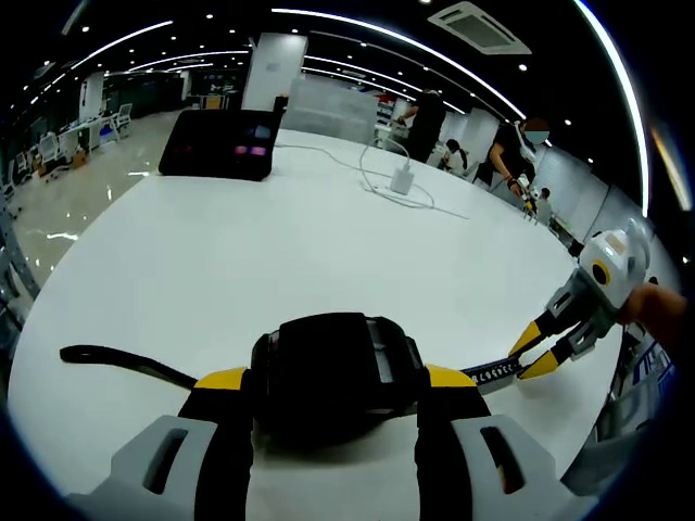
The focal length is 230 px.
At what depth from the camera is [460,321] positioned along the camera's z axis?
236 mm

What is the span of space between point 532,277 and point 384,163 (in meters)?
0.60

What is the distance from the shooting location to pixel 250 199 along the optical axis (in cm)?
32.3

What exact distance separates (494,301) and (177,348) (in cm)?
38.6

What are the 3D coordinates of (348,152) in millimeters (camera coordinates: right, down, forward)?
(25, -387, 736)

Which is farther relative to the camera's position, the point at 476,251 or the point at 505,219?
the point at 505,219

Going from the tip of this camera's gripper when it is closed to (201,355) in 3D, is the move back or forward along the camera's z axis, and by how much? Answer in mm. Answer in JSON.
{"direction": "forward", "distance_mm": 22}

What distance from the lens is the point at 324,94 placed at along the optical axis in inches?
35.30

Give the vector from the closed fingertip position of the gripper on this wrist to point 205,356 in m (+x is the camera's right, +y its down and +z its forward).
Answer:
(-0.103, 0.010, 0.023)

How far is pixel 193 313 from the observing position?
0.16 metres

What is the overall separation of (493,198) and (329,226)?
49.07 inches

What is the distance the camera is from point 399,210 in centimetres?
43.2

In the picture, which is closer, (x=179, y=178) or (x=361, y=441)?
(x=361, y=441)

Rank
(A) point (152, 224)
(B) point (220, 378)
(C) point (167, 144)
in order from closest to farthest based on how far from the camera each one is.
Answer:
(B) point (220, 378) → (A) point (152, 224) → (C) point (167, 144)

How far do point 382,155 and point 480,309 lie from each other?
2.583ft

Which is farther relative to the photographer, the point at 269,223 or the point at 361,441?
the point at 269,223

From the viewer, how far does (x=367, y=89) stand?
16.474 ft

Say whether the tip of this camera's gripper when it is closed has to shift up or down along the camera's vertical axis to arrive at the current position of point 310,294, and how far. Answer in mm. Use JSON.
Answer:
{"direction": "up", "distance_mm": 29}

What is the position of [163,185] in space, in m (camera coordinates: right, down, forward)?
(-0.314, -0.139, 0.299)

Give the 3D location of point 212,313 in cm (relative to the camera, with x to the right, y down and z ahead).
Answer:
(-10.8, 4.2, 16.8)

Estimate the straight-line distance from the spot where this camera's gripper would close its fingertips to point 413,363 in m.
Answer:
0.04

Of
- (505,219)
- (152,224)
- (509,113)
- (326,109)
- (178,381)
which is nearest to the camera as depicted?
(178,381)

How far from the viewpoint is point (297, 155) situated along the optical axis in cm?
55.8

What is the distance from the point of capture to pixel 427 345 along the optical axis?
20.0cm

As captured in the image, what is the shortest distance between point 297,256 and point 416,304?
0.14 metres

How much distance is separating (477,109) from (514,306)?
7.17 meters

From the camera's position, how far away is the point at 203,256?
0.21 m
